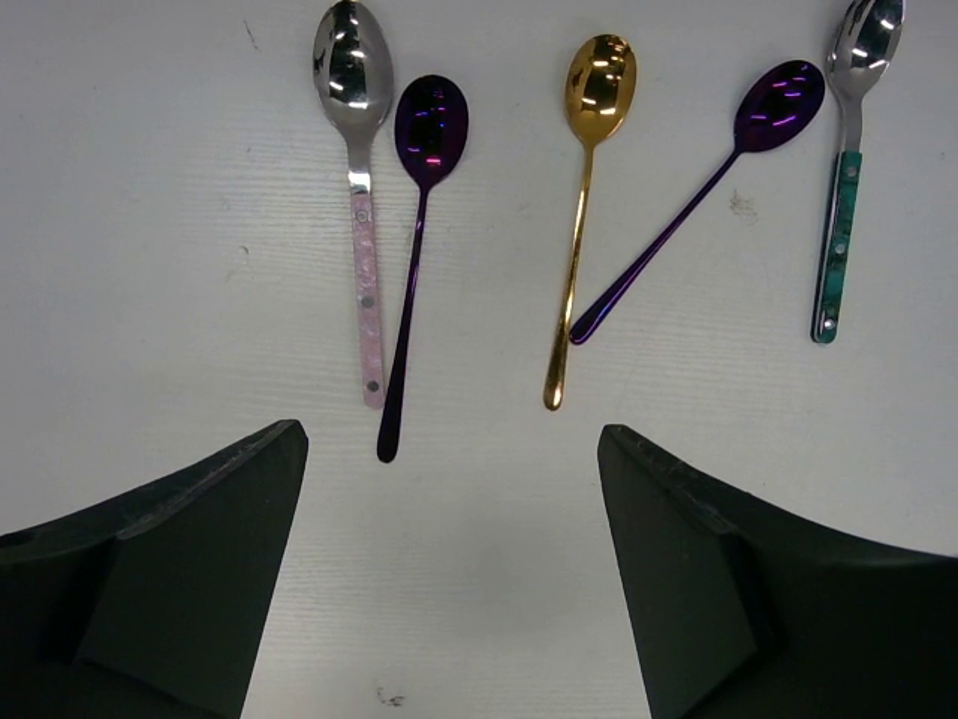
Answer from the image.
### If I tell you to grab whichever is farther left in the image, which do you take, the purple spoon near [783, 101] or the gold spoon near [603, 74]?
the gold spoon

### If a vertical line is drawn on the image halfway between the gold spoon near [603, 74] and the purple spoon near [783, 101], is the purple spoon near [783, 101] to its left or right?
right

